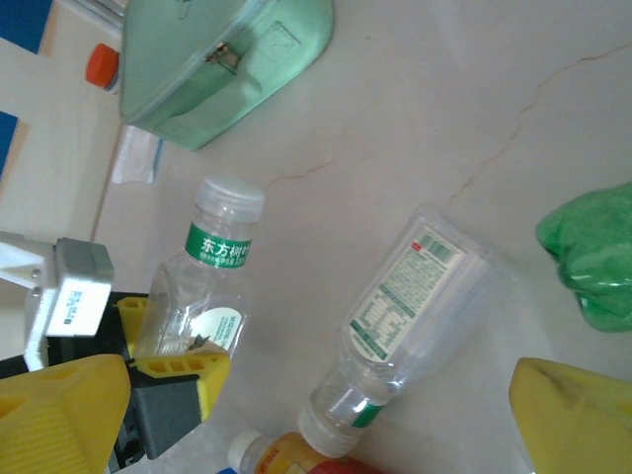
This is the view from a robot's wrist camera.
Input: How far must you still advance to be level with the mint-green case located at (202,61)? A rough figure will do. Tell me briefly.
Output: Approximately 31 cm.
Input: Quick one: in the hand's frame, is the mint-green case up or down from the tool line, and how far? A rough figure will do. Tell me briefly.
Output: Around 6 cm up, I think.
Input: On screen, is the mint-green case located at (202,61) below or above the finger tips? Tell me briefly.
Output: In the shot, the mint-green case located at (202,61) is above the finger tips.
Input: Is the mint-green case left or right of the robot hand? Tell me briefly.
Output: Easy: left.
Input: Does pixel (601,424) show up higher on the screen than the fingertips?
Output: No.
